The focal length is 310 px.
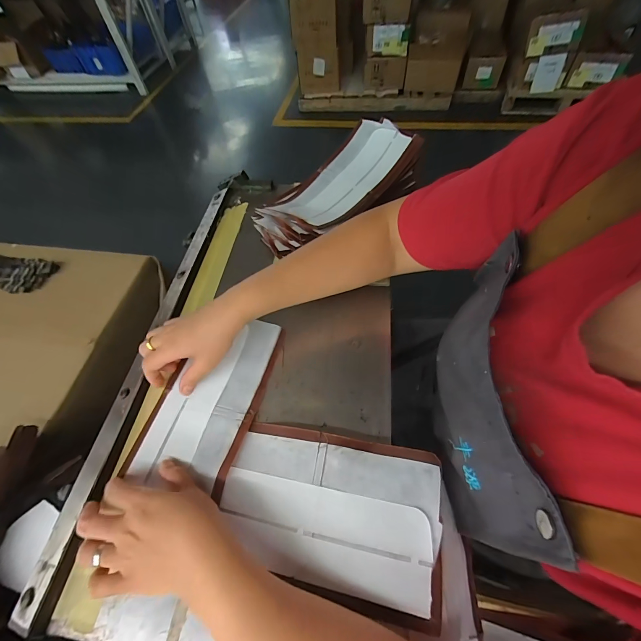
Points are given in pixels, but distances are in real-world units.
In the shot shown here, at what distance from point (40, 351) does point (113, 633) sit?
0.51m

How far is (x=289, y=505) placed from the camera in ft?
0.93

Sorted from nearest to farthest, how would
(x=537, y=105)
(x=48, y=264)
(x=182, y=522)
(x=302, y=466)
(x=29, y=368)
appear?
1. (x=182, y=522)
2. (x=302, y=466)
3. (x=29, y=368)
4. (x=48, y=264)
5. (x=537, y=105)

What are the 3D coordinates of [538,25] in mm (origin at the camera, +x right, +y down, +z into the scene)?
(1084, -1468, 1557)

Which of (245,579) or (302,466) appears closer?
(245,579)

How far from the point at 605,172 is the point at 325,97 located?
274.6cm

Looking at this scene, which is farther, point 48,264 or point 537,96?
point 537,96

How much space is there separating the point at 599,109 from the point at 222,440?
1.269 feet

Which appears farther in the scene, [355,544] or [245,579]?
[355,544]

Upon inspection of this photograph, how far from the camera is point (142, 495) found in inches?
10.55

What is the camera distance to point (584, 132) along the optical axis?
0.604ft

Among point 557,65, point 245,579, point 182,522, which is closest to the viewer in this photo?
point 245,579

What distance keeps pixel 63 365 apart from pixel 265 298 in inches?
18.73

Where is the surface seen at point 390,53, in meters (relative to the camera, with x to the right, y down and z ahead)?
(0.435, -1.665, 1.951)

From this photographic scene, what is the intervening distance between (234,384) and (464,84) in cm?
252.7

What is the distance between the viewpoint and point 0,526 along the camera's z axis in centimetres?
39.3

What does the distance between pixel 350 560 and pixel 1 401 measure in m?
0.63

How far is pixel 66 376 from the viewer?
553 mm

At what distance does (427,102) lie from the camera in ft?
7.33

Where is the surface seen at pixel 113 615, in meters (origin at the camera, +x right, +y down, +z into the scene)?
(-0.176, 0.250, 0.263)

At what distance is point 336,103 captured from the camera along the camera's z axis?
2.41 meters

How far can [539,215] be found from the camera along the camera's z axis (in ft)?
0.69

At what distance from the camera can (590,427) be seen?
0.18 metres
